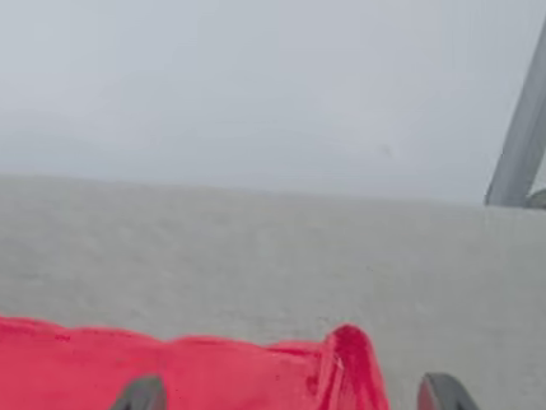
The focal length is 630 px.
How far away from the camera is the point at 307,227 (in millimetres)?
355

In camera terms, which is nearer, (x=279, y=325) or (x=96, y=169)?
(x=279, y=325)

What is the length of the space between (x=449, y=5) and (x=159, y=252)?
12.94 inches

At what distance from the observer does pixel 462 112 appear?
1.861 feet

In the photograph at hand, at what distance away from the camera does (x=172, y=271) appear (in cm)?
31.3

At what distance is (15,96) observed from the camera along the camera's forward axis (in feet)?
1.82

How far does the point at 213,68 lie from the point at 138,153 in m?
0.11

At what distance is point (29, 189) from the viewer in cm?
37.2

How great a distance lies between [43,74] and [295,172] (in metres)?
0.23

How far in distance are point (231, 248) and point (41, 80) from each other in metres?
0.30

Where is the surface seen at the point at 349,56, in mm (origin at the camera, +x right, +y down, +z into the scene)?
(64, -121, 539)

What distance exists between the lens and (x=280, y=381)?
0.26 meters

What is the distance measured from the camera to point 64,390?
0.809ft

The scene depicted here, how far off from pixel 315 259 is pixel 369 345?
0.08 m

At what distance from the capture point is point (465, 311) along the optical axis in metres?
0.31

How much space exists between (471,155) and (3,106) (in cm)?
42.2

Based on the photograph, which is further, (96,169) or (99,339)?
(96,169)

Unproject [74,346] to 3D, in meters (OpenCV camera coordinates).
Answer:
(-0.085, 0.061, 0.264)

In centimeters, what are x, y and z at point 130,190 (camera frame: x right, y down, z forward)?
(-8.4, -0.8, 37.5)

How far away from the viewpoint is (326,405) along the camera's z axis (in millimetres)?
242
